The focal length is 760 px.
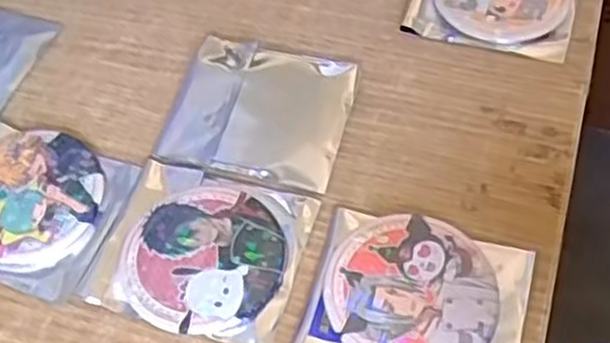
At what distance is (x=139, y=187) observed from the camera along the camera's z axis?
323 millimetres

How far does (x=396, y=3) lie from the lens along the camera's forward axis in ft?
1.243

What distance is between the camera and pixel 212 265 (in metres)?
0.293

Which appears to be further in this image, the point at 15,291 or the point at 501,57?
the point at 501,57

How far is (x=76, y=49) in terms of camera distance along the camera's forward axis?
0.378 metres

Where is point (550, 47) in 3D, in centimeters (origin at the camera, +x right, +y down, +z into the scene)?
(11.3, -5.7, 35.0)

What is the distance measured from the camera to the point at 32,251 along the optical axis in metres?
0.307

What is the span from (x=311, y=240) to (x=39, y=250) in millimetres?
110

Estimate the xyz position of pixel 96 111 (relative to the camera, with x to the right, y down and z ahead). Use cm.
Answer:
(-9.7, -2.8, 35.3)

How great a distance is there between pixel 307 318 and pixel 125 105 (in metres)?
0.139

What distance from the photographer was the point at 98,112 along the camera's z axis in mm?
353

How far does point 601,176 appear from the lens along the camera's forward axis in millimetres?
1109

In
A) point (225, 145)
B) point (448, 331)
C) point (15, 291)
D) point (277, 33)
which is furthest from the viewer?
point (277, 33)

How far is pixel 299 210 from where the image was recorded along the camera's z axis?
1.023ft

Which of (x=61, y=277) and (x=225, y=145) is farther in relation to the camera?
(x=225, y=145)

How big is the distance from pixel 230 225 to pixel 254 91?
0.072 meters

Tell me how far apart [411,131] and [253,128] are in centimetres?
6.9

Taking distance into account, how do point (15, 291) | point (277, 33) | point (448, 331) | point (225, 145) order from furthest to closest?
point (277, 33) > point (225, 145) > point (15, 291) > point (448, 331)

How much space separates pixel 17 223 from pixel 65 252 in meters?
0.024

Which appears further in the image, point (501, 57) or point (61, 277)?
point (501, 57)

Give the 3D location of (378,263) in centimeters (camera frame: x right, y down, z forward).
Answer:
(2.8, 3.5, 28.7)

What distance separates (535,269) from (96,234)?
175 mm

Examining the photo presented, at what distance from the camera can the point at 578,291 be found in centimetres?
104.8
